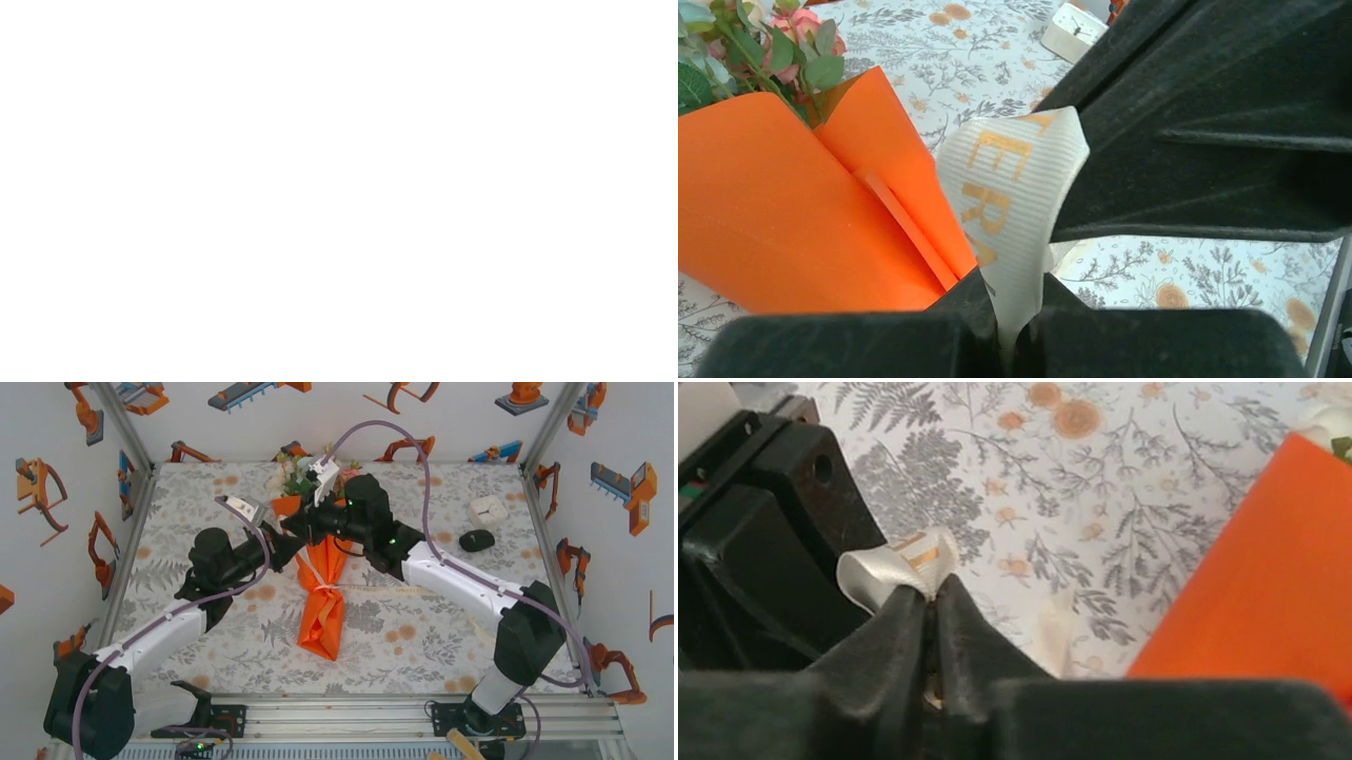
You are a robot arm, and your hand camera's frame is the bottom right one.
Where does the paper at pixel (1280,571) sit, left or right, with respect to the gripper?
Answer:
Right.
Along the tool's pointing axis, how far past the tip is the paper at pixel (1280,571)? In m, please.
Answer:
0.090 meters.
